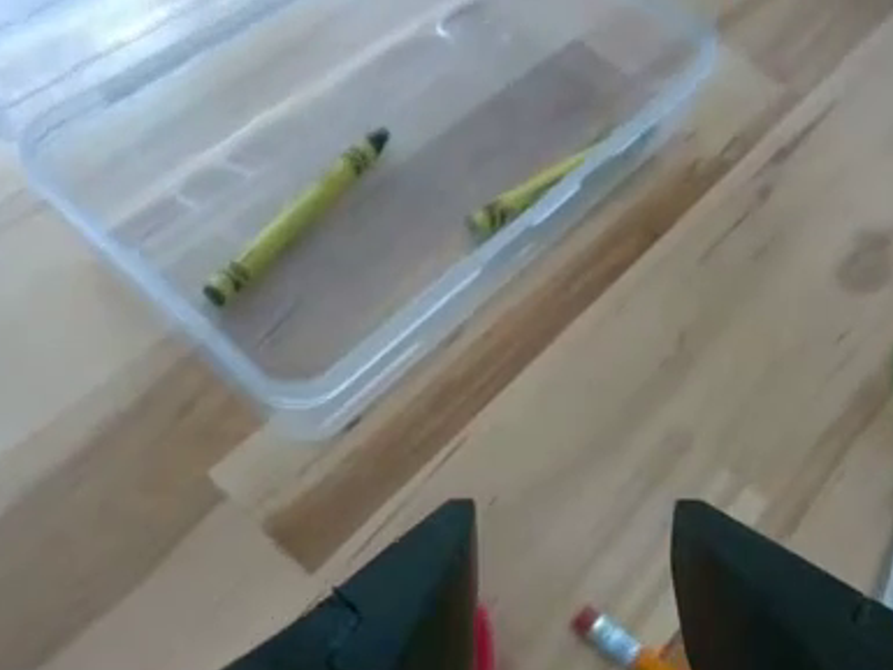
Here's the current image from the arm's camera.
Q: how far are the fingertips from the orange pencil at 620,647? about 112 mm
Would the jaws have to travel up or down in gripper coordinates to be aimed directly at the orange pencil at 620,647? down
